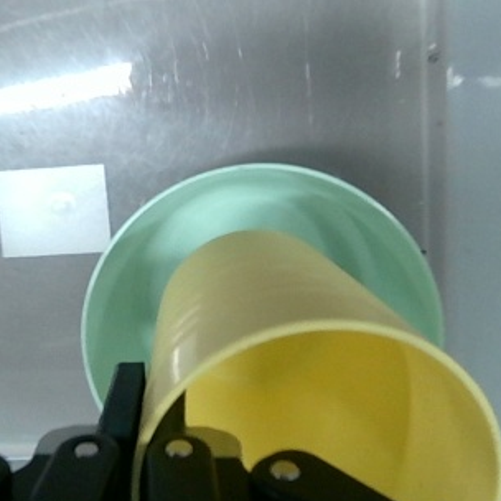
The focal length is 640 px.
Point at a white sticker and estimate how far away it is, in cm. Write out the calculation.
Pixel: (53, 210)
Edges: (49, 169), (55, 254)
Span in pixels = √((55 − 49)² + (254 − 169)²) = 85 px
Real span ≈ 3.5 cm
Distance = focal length × real span ÷ span in pixels = 640 × 3.5 ÷ 85 = 26.4 cm
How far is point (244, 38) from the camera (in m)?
0.24
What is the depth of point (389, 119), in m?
0.24
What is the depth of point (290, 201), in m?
0.25
